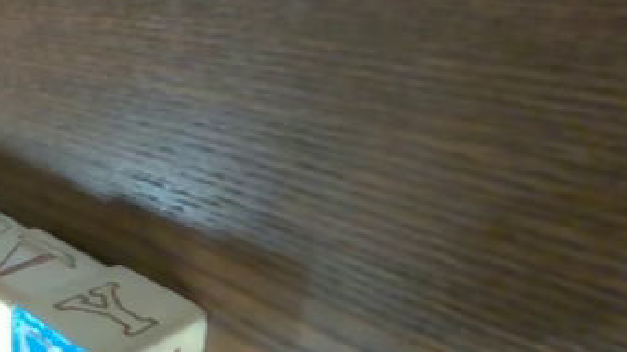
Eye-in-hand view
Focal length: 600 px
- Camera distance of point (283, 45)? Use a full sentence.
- From the viewpoint of this photo, point (283, 45) is 0.111 m away.
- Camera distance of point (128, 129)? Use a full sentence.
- From the viewpoint of this photo, point (128, 129) is 0.135 m away.
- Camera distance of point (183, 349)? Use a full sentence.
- From the viewpoint of this photo, point (183, 349) is 0.127 m away.
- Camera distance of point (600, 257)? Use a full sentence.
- From the viewpoint of this photo, point (600, 257) is 0.091 m away.
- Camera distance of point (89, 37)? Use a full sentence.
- From the viewpoint of this photo, point (89, 37) is 0.136 m away.
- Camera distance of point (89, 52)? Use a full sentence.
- From the viewpoint of this photo, point (89, 52) is 0.137 m away.
